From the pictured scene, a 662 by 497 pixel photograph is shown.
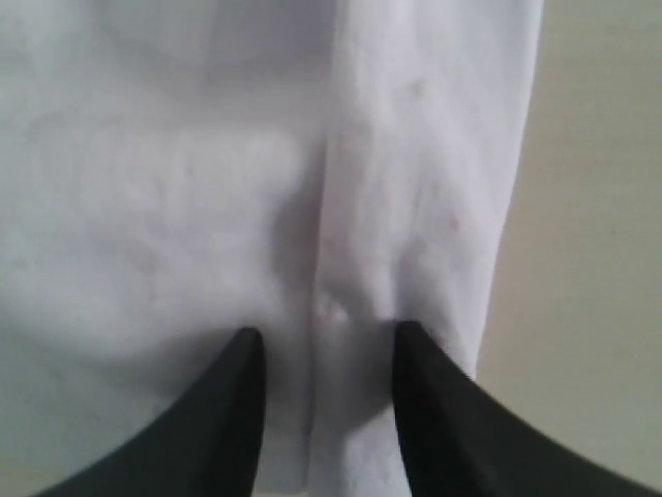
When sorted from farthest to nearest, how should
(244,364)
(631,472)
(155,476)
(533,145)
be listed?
1. (631,472)
2. (533,145)
3. (244,364)
4. (155,476)

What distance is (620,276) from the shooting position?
0.138 metres

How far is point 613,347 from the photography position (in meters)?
0.147

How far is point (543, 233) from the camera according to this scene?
132mm

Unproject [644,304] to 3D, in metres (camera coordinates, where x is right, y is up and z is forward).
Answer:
(0.087, -0.022, 0.142)

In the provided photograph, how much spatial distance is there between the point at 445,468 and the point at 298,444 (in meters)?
0.070

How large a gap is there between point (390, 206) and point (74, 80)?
2.79 inches

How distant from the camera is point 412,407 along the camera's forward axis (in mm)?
97

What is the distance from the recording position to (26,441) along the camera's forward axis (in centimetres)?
13.0

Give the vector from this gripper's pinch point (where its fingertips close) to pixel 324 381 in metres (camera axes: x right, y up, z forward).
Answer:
(-0.003, -0.003, 0.001)

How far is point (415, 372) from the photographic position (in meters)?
0.096

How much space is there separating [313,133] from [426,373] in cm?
5.3

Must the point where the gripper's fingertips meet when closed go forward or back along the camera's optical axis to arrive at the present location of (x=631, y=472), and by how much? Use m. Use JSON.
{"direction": "forward", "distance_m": 0.045}

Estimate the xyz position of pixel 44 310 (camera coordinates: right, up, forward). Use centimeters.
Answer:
(-6.4, -1.9, 11.5)

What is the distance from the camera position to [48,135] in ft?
0.348

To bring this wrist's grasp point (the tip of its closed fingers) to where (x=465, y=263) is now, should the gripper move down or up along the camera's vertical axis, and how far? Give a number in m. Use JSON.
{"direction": "up", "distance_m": 0.025}

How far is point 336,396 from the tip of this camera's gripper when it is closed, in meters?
0.007

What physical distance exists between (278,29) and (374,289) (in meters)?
0.059

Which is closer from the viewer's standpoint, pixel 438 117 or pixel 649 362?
pixel 438 117

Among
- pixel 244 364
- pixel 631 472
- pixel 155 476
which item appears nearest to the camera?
pixel 155 476

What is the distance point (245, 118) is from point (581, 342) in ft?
0.365

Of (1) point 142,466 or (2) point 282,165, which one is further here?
(2) point 282,165

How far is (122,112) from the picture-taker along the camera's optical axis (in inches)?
4.21

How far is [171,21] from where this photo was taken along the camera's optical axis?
103mm

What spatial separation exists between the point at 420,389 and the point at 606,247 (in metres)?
0.075

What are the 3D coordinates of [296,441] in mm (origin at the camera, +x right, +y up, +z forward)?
(-8, -54, 130)

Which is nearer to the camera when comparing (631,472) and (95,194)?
(95,194)
